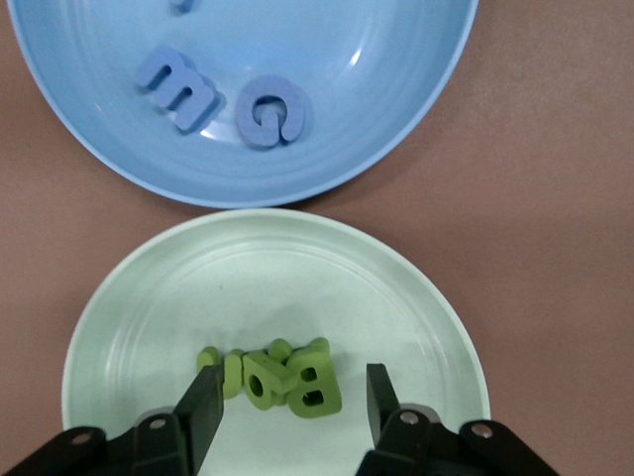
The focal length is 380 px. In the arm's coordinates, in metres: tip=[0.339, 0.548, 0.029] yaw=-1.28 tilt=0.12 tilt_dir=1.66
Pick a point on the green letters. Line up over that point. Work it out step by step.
Green letters: pixel (277, 376)
Going straight down, the gripper lands at: (299, 364)
Offset right in the image ≈ -0.009 m
Offset up in the image ≈ -0.003 m
Image right, in the arm's axes = (cos(yaw), sin(yaw)) = (cos(-1.28), sin(-1.28)) = (0.287, -0.958)
Image up, in the arm's axes = (-sin(yaw), cos(yaw)) = (0.958, 0.287)
Move = offset right · image right + offset up · image up = -0.009 · (0.287, -0.958) + (-0.003) · (0.958, 0.287) = (-0.005, 0.008) m
Goal = tip + move = (0.339, 0.548) + (-0.005, 0.008) = (0.334, 0.556) m
Length of the move = √((-0.005)² + 0.008²) = 0.009 m
Lined up to begin with (within 0.02 m)? 0.009 < 0.02, so yes
